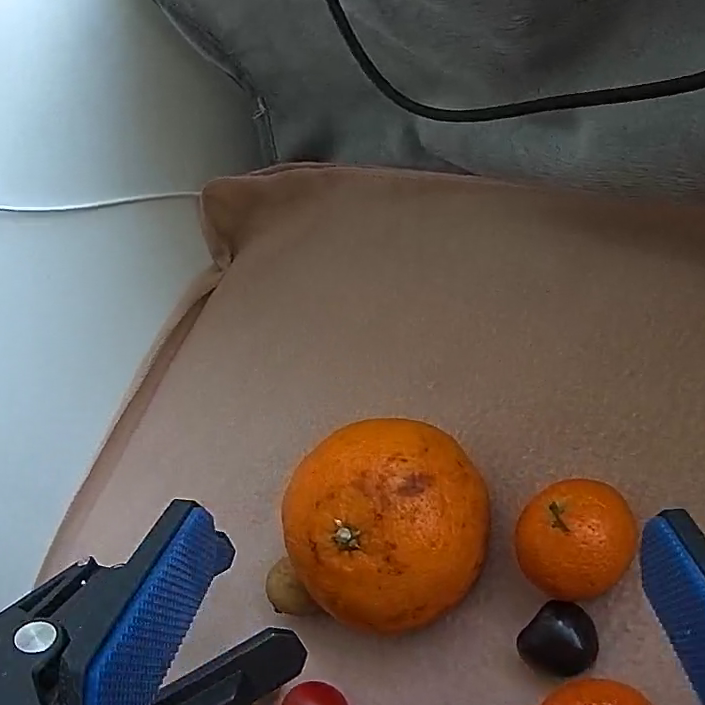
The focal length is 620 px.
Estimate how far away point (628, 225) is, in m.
0.23
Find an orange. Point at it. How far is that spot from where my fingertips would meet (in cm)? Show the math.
Where the fingertips would meet: pixel (429, 516), depth: about 12.9 cm
Orange: pixel (387, 508), depth: about 18.0 cm
Forward = object depth - fingertip depth = 18.0 - 12.9 = 5.1 cm
Right of the fingertips: about -1.2 cm
Down from the fingertips: about 1.2 cm
Total distance = sqrt(forward^2 + right^2 + down^2) = sqrt(5.1^2 + (-1.2)^2 + 1.2^2) = 5.4 cm
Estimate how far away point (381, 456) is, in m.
0.19
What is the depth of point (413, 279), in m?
0.29
